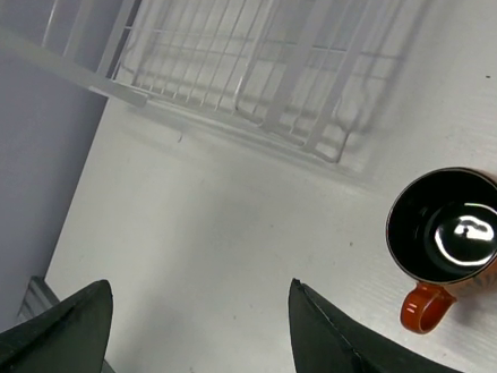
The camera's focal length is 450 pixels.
how far do I still have to push forward to be even with the red-orange cup
Answer:
about 0.118 m
Which way, and how far, should the hand shift sideways to be centered on the red-orange cup?
Answer:
0.171 m right
